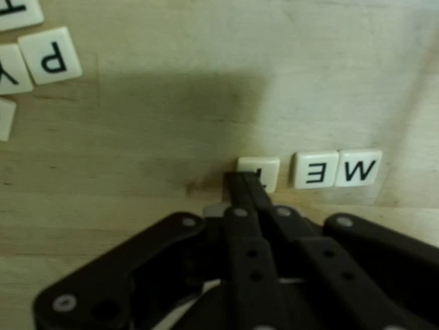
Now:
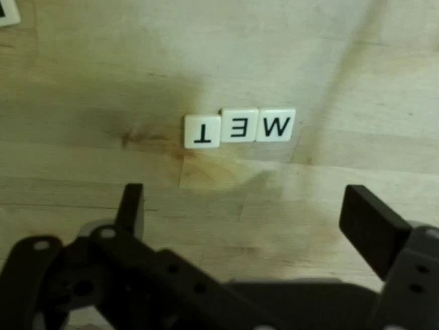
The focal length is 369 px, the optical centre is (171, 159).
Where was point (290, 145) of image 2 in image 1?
[375, 188]
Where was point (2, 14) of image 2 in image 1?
[63, 68]
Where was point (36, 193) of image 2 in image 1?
[94, 243]
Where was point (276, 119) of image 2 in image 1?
[360, 162]
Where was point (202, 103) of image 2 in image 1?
[276, 147]
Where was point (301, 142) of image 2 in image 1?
[388, 184]
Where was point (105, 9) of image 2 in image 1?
[173, 55]
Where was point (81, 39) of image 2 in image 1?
[146, 87]
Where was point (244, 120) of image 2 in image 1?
[322, 165]
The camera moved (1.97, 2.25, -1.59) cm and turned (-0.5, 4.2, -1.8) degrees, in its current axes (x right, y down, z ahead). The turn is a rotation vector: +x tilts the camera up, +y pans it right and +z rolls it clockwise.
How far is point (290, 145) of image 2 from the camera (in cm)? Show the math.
Same point in image 1: (375, 188)
Lens distortion: small
Without the rotation = (375, 188) rotated by (0.5, -4.2, 1.8) degrees = (340, 190)
Disparity in x = 340 - 290 = 50 px
Pixels from centre = 340 - 171 = 169 px
Depth = (focal length * move right - pixels from centre * move ahead) / disparity = (369 * 1.97 - 169 * (-1.59)) / 50 = (726.93 - (-268.71)) / 50 = 995.64 / 50 = 19.9 cm
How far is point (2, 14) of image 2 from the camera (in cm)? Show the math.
Same point in image 1: (63, 68)
Lens distortion: small
Without the rotation = (63, 68) rotated by (0.5, -4.2, 1.8) degrees = (36, 58)
Disparity in y = 58 - 14 = 44 px
Pixels from centre = 58 - 159 = -101 px
Depth = (focal length * move down - pixels from centre * move ahead) / disparity = (369 * 2.25 - (-101) * (-1.59)) / 44 = (830.25 - 160.59) / 44 = 669.66 / 44 = 15.2 cm
